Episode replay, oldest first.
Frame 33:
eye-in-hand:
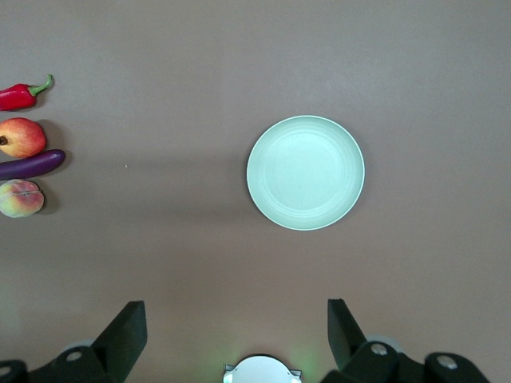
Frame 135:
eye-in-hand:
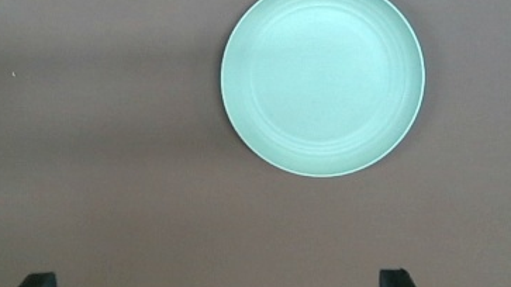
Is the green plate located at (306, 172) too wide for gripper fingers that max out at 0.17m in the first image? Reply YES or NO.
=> YES
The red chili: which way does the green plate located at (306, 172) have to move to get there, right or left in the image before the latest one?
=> left
